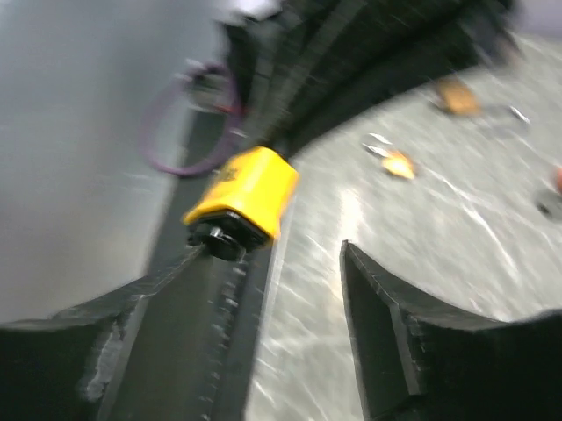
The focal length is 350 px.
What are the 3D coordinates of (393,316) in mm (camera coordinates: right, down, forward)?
(25, 25, 79)

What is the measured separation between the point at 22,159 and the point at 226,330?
36.5 centimetres

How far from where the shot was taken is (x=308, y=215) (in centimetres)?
46.1

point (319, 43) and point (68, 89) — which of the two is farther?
point (68, 89)

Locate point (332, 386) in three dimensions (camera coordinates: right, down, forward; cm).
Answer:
(5.0, 19.8, 38.3)

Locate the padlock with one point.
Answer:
(241,191)

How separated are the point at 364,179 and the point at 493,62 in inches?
14.33

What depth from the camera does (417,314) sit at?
73 mm

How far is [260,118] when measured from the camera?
0.17 meters

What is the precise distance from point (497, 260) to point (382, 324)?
44.2cm

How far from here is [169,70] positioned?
0.54m

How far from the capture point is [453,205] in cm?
47.8

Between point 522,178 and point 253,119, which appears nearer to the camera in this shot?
point 253,119

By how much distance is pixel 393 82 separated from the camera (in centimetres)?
14.1

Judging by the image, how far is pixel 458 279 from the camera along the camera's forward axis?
1.438 ft

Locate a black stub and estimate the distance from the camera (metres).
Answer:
[215,239], 0.134 metres

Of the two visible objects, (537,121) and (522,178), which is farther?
(537,121)

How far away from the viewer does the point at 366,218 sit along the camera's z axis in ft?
1.52

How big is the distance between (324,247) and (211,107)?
0.871 ft
